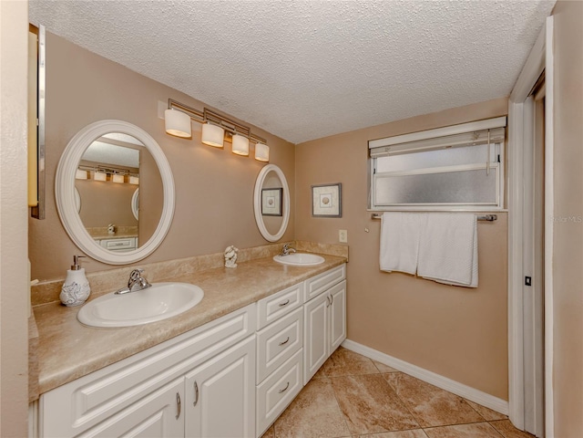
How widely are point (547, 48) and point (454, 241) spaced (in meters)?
1.14

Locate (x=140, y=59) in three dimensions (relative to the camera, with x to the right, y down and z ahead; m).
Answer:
(-0.80, -0.85, 1.17)

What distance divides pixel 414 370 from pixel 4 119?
8.40 feet

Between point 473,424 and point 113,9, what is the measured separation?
288 centimetres

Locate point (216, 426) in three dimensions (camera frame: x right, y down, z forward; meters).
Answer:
(-0.34, 0.93, 0.98)

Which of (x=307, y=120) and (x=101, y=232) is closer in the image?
(x=101, y=232)

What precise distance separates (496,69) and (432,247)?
115cm

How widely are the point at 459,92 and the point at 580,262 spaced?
1.27m

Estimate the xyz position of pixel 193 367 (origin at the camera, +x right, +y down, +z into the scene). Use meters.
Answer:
(-0.40, 0.61, 0.91)

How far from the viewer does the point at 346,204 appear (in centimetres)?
216

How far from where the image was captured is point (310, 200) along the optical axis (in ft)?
7.90

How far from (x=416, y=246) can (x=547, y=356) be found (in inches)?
38.1

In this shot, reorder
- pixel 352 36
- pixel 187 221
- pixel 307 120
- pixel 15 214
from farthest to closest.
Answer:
pixel 307 120 → pixel 187 221 → pixel 352 36 → pixel 15 214

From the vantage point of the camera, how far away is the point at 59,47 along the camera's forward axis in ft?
3.39

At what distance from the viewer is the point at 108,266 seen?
1.19 meters

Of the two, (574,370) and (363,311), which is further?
(363,311)

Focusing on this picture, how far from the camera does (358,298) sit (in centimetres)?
210

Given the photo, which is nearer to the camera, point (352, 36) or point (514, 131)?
point (352, 36)

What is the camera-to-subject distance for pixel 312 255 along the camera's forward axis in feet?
7.30

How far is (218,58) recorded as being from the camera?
1.15m

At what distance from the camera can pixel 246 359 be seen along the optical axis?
44.2 inches

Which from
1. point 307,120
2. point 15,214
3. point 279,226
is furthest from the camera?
point 279,226

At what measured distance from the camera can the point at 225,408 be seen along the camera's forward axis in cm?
102
